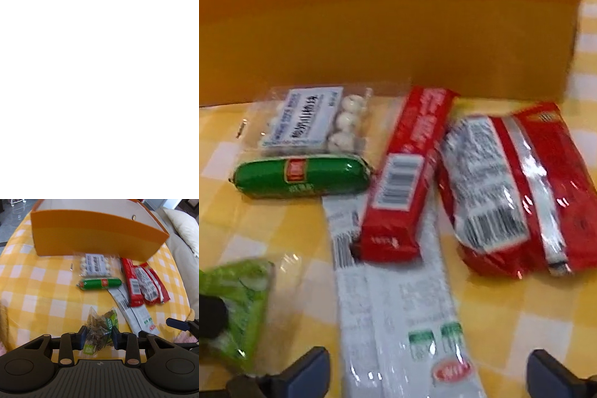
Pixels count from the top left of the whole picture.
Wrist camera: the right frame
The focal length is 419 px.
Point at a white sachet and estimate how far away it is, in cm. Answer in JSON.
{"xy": [403, 343], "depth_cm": 18.5}
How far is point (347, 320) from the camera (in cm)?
19.2
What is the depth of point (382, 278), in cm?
19.8
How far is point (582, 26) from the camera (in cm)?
29.9
